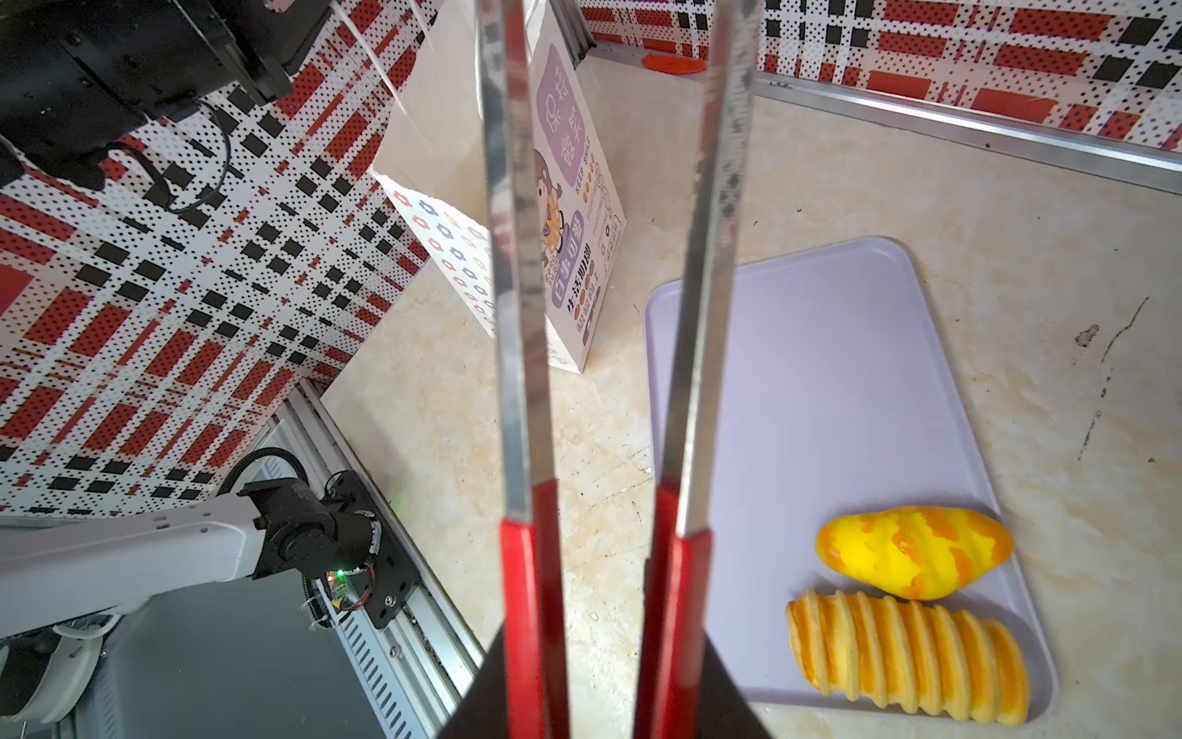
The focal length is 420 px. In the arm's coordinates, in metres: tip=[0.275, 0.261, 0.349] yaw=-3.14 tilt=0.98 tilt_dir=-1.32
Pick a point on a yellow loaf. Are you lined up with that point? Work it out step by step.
Yellow loaf: at (884, 650)
Going straight down, the gripper lands at: (723, 587)
Offset right in the image ≈ 0.108 m
Offset up in the image ≈ -0.038 m
Image right, in the arm's axes = (cos(yaw), sin(yaw)) = (cos(-3.14), sin(-3.14)) = (-1.000, -0.002)
Image up, in the arm's axes = (-sin(yaw), cos(yaw)) = (0.002, -1.000)
Move = offset right × image right + offset up × image up = 0.108 × (-1.000, -0.002) + (-0.038) × (0.002, -1.000) = (-0.108, 0.038) m
New position = tip + move = (0.275, 0.261) + (-0.108, 0.038) = (0.167, 0.299) m
Distance to move = √((-0.108)² + 0.038²) = 0.114 m
Lined up (within 0.02 m)? 0.114 ≥ 0.02, so no
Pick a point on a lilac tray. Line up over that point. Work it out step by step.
Lilac tray: at (843, 424)
Going straight down, the gripper lands at: (723, 587)
Offset right in the image ≈ 0.126 m
Offset up in the image ≈ 0.125 m
Image right, in the arm's axes = (cos(yaw), sin(yaw)) = (cos(-3.14), sin(-3.14)) = (-1.000, -0.002)
Image up, in the arm's axes = (-sin(yaw), cos(yaw)) = (0.002, -1.000)
Move = offset right × image right + offset up × image up = 0.126 × (-1.000, -0.002) + 0.125 × (0.002, -1.000) = (-0.126, -0.125) m
New position = tip + move = (0.275, 0.261) + (-0.126, -0.125) = (0.149, 0.136) m
Distance to move = √((-0.126)² + (-0.125)²) = 0.177 m
Lined up already (within 0.02 m)? 0.177 ≥ 0.02, so no
